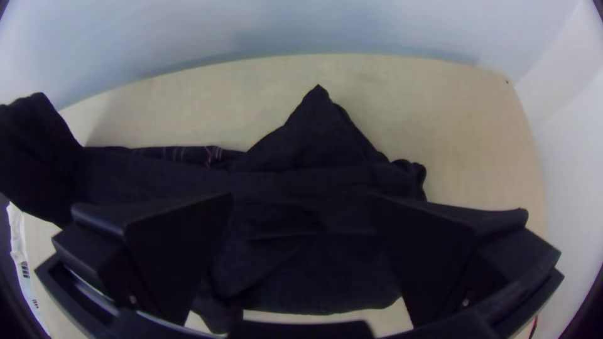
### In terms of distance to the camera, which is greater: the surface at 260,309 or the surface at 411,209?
The surface at 260,309

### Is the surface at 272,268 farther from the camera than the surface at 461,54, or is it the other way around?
The surface at 461,54

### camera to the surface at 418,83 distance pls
Roughly 23.4 centimeters

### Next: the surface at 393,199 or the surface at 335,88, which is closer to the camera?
The surface at 393,199

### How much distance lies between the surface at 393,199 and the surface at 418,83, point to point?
Roughly 21.1 centimeters

